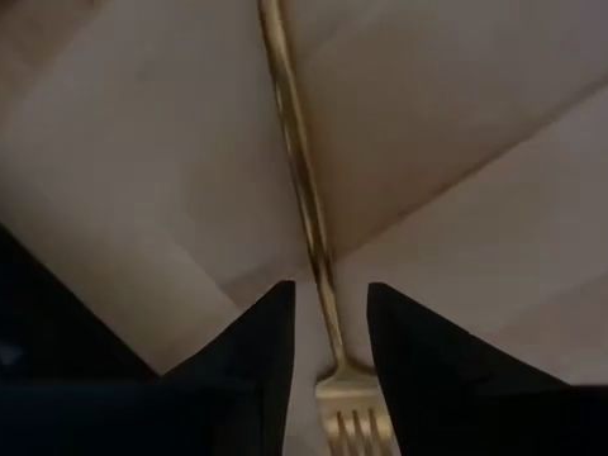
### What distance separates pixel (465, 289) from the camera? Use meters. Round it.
0.12m

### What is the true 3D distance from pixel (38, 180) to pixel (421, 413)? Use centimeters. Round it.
12cm

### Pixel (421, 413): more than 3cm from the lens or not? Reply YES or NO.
YES

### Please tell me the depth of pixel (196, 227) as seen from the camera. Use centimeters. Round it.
12cm

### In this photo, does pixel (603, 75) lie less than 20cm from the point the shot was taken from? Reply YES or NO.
YES

